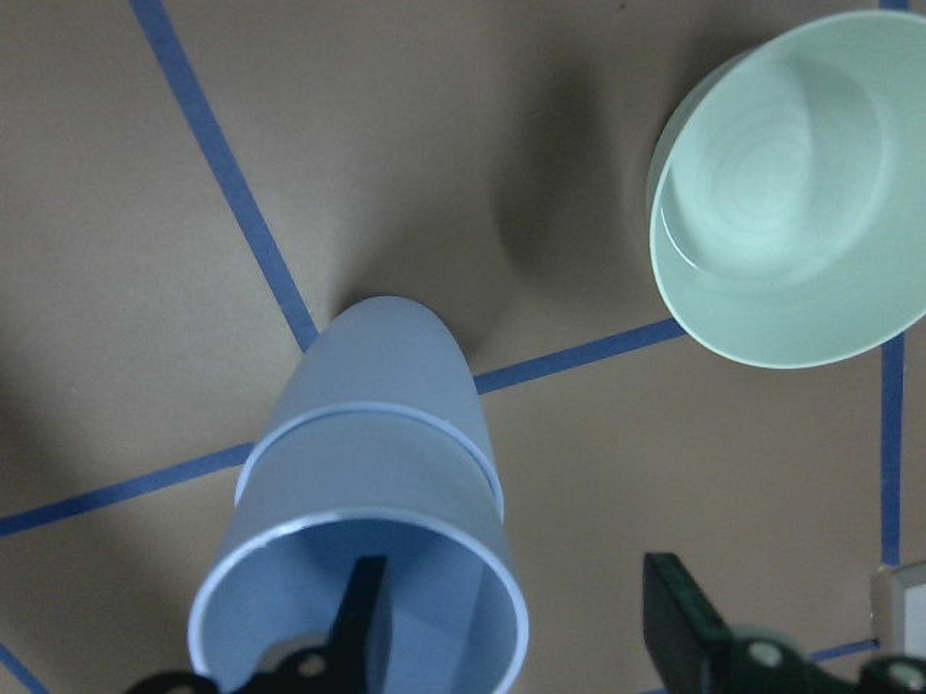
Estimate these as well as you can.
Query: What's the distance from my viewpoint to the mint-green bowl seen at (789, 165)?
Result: 10.0 inches
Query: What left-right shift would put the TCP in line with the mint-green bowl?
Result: Right 4.4 inches
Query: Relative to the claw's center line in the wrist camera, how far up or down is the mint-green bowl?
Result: Up 4.5 inches
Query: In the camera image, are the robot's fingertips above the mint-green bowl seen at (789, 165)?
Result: No
